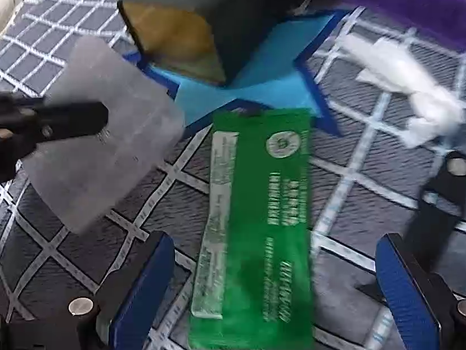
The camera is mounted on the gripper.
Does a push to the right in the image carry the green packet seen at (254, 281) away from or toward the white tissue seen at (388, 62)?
toward

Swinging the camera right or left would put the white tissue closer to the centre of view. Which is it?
right

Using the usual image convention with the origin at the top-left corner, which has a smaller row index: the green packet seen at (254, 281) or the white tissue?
the white tissue

